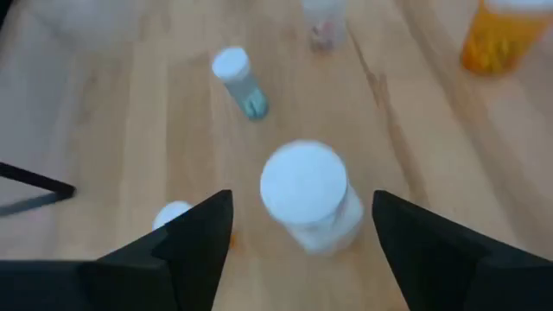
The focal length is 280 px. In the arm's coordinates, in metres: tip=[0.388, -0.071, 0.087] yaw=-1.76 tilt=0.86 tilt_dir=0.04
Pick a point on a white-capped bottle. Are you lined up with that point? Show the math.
White-capped bottle: pixel (310, 194)
Where the gripper would land if lowered vertically: (307, 212)
Gap right in the picture ~ 0.002 m
Gap up in the picture ~ 0.007 m
Picture right, in the arm's axes = (cos(yaw), sin(yaw)) = (cos(-1.76), sin(-1.76)) = (-0.188, -0.982)
Picture up, in the arm's axes = (-sin(yaw), cos(yaw)) = (0.982, -0.188)
Move = gap right * picture right + gap up * picture up = 0.002 * (-0.188, -0.982) + 0.007 * (0.982, -0.188) = (0.006, -0.003) m
New position = tip + move = (0.388, -0.071) + (0.006, -0.003) = (0.394, -0.074) m
Length of the move = sqrt(0.006**2 + (-0.003)**2) = 0.007 m
Lined up (within 0.02 m)? 0.007 < 0.02, so yes
